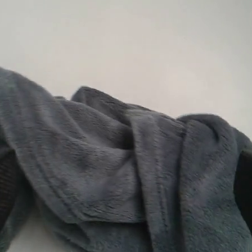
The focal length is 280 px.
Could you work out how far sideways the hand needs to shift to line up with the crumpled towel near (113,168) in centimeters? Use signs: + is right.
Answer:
-0.9
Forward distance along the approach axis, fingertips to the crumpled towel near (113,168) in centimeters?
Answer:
10.4
